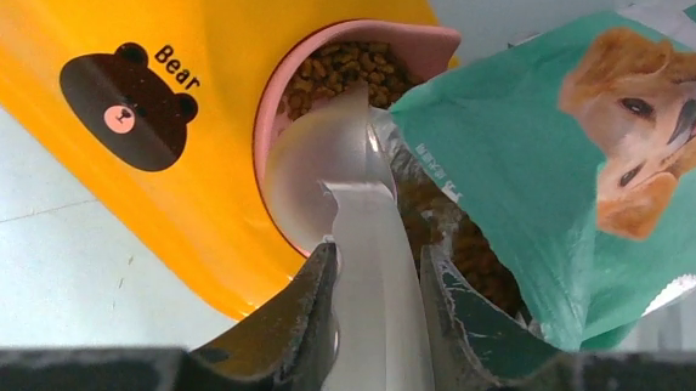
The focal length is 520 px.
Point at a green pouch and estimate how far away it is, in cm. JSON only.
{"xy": [594, 136], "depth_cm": 20.5}
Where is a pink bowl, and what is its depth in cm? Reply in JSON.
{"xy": [422, 45], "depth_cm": 27.2}
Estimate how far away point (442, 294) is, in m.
0.105
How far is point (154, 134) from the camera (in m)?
0.210
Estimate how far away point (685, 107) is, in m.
0.230
